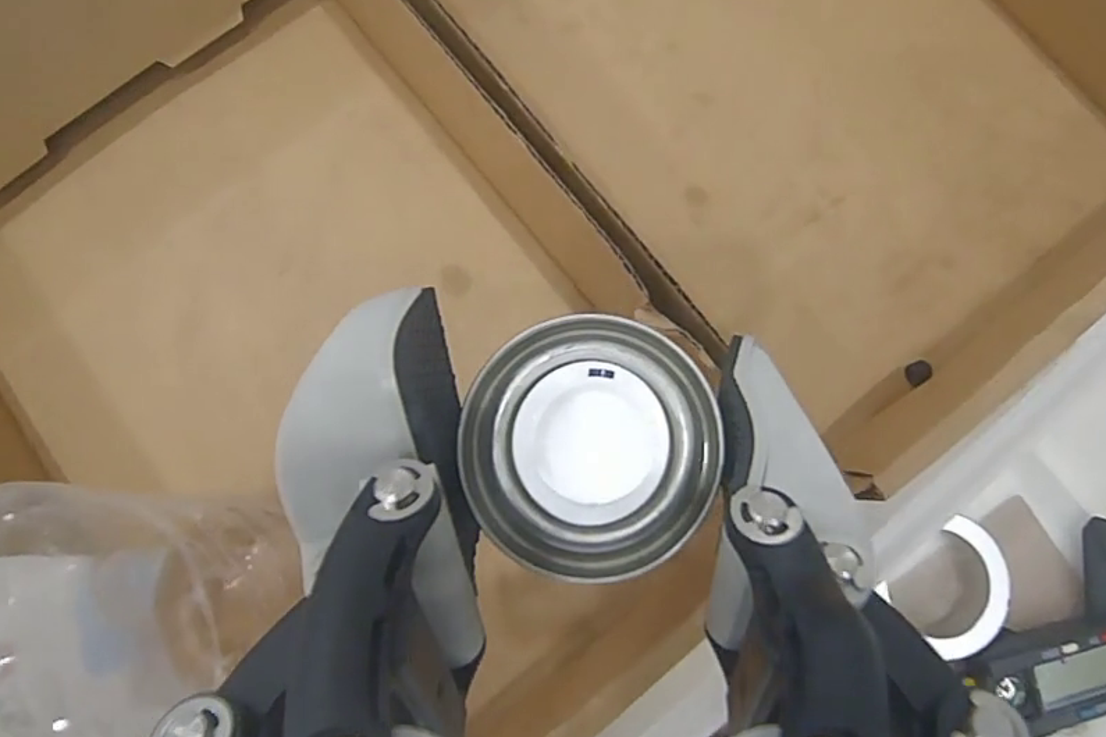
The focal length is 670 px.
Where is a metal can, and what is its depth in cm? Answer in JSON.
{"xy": [589, 448], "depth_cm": 11.4}
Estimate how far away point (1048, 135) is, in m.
0.269
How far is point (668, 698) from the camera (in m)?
0.230
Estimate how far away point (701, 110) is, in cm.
27.3
